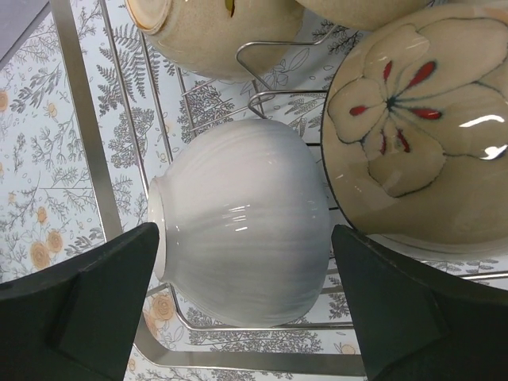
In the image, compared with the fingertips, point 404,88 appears higher.
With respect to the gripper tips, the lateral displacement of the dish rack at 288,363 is 0.8 inches to the right.
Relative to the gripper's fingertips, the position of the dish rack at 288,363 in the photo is lower.
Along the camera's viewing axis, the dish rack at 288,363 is 5.6 inches out.
